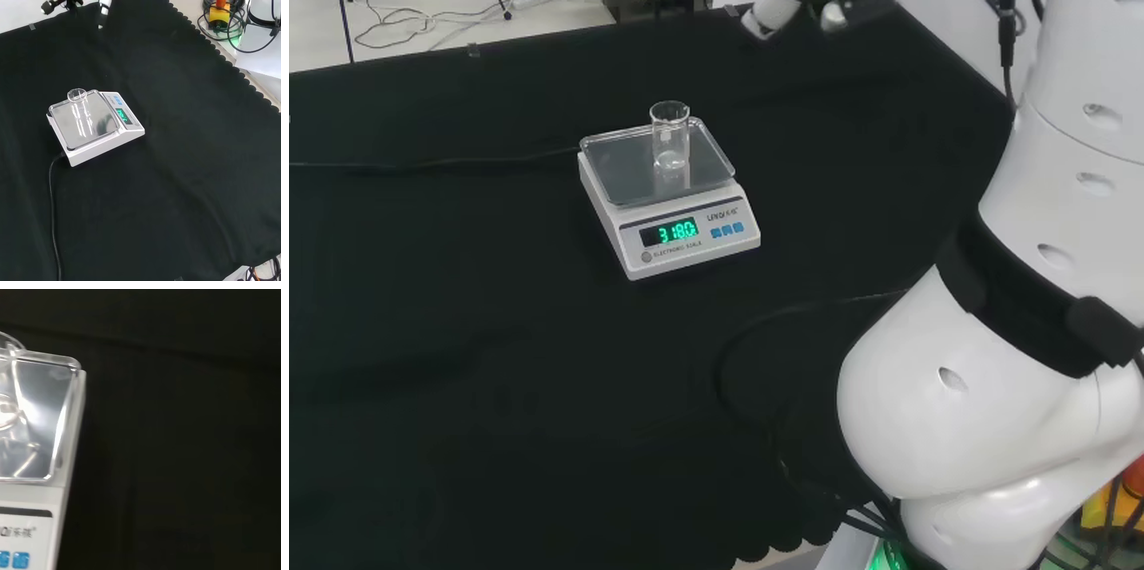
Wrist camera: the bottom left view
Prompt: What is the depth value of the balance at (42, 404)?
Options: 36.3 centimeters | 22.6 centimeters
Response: 36.3 centimeters

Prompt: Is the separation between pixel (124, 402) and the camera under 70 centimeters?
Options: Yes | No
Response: Yes

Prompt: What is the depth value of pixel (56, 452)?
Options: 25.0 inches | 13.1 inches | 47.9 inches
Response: 13.1 inches

